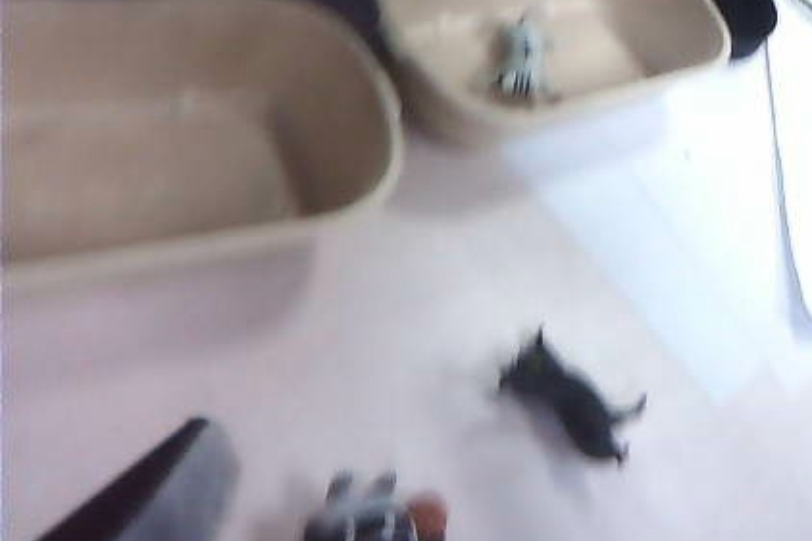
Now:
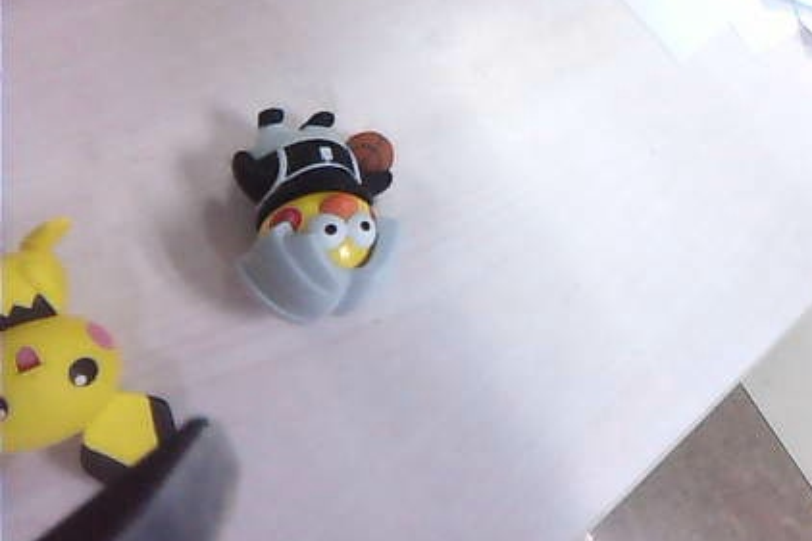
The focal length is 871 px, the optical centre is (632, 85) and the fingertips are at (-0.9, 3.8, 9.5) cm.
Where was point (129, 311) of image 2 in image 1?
out of view
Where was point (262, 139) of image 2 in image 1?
[332, 504]
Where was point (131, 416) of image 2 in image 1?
out of view
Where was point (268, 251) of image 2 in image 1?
out of view
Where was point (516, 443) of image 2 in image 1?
out of view
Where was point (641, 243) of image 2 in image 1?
out of view
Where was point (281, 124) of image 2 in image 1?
[349, 487]
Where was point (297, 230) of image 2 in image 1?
out of view
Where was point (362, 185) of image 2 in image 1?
out of view
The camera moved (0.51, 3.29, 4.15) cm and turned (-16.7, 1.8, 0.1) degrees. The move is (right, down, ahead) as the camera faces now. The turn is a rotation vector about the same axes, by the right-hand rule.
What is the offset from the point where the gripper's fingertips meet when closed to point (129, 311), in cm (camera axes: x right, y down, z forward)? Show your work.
Same point in image 1: out of view, so can't triangulate
Estimated depth ≈ 22.9 cm
Right of the camera = (x - centre x) * depth / focal length = (129 - 632) * 22.9 / 871 = -13.2 cm
Down from the camera = (y - centre y) * depth / focal length = (311 - 85) * 22.9 / 871 = 5.9 cm
Offset = (right, down, depth) - fingertips = (-13.2, 5.9, 22.9) - (-0.9, 3.8, 9.5) = (-12.3, 2.1, 13.4) cm
Would the fingertips close on that exact spot? no
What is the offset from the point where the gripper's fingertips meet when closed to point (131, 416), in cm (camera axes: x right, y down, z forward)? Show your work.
Same point in image 1: out of view, so can't triangulate
Estimated depth ≈ 21.1 cm
Right of the camera = (x - centre x) * depth / focal length = (131 - 632) * 21.1 / 871 = -12.1 cm
Down from the camera = (y - centre y) * depth / focal length = (416 - 85) * 21.1 / 871 = 8.0 cm
Offset = (right, down, depth) - fingertips = (-12.1, 8.0, 21.1) - (-0.9, 3.8, 9.5) = (-11.2, 4.2, 11.6) cm
Would the fingertips close on that exact spot? no
